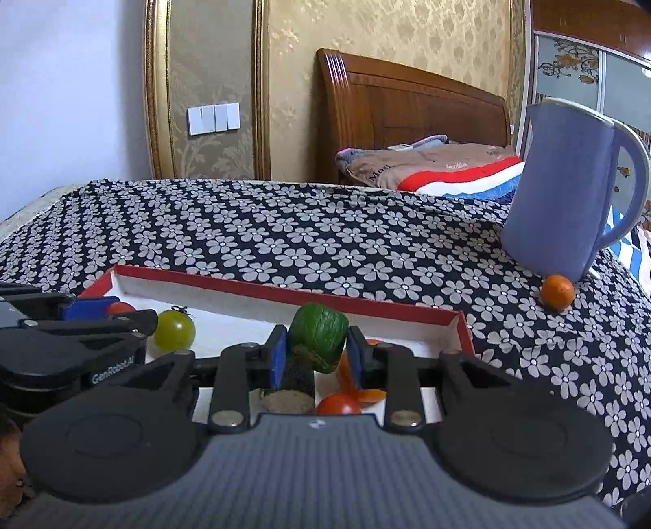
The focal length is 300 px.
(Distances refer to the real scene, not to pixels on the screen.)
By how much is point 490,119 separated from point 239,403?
232.1cm

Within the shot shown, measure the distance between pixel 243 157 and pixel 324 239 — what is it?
2.451 feet

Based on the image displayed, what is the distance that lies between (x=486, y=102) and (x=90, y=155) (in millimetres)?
2260

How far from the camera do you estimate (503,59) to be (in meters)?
1.72

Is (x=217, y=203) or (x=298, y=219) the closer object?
(x=298, y=219)

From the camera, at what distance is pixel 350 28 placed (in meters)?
1.01

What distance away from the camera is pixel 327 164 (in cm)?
114.3

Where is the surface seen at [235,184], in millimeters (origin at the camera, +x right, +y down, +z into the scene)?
(-152, -137, 548)

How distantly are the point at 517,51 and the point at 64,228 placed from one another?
3.10 meters

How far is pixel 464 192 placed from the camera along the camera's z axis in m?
1.00

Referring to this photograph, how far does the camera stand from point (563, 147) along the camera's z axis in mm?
263

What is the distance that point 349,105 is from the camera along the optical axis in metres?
1.06

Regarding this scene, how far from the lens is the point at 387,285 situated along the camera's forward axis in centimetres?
29.8

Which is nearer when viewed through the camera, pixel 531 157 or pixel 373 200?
pixel 531 157

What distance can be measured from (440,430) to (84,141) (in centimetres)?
108.4

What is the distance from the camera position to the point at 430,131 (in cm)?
137.4

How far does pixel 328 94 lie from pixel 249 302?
1018 millimetres

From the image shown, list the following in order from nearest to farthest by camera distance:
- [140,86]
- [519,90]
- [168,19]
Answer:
[168,19] → [140,86] → [519,90]

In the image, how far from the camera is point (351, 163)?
3.336ft

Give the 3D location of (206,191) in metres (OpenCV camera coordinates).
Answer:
(-0.201, -0.120, 0.524)

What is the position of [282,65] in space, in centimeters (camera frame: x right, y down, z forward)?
(-12.3, -70.2, 94.8)

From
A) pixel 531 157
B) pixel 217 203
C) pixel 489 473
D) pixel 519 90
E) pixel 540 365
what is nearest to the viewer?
pixel 489 473

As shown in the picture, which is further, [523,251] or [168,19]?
[168,19]
